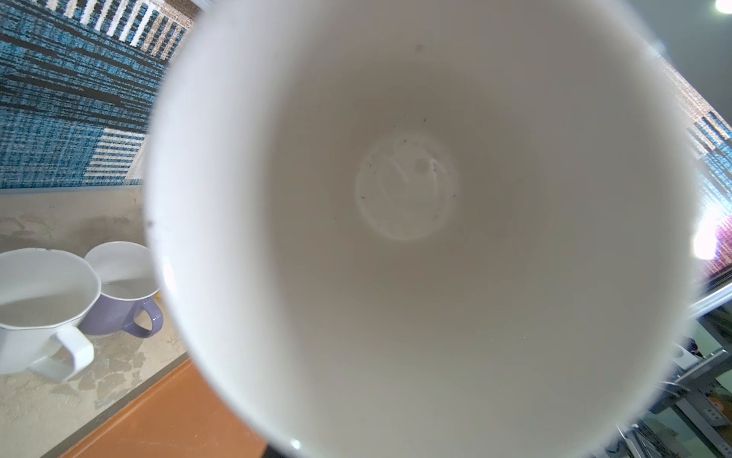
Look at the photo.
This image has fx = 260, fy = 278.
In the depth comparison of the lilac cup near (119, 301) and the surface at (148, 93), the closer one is the lilac cup near (119, 301).
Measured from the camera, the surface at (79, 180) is 47 centimetres away.
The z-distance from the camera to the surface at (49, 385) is 28 centimetres.
